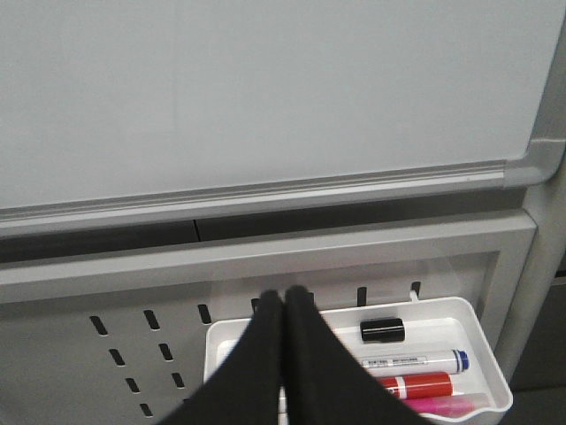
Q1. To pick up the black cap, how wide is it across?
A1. Roughly 0.7 in.

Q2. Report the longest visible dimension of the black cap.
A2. I'd put the black cap at 1.3 in.

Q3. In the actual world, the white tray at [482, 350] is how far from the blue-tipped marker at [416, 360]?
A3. It's about 1.8 in.

